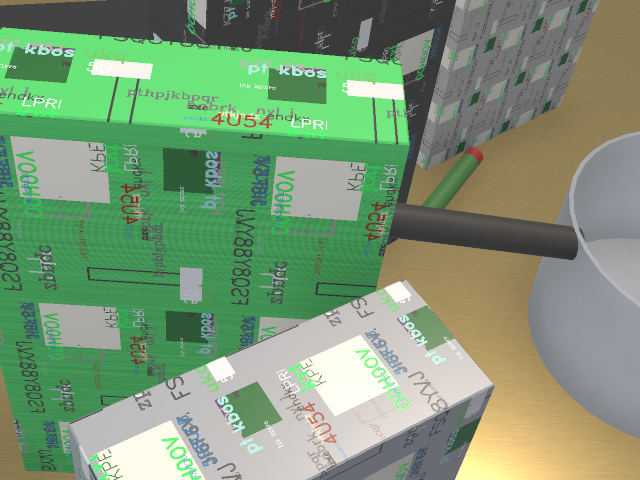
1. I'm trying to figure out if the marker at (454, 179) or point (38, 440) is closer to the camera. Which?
point (38, 440)
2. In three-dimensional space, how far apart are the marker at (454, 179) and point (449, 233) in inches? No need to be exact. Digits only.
8
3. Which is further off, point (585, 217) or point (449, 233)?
point (585, 217)
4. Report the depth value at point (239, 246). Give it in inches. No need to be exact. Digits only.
17
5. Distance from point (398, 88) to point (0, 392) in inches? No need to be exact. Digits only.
14
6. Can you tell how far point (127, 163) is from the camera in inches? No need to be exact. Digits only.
16
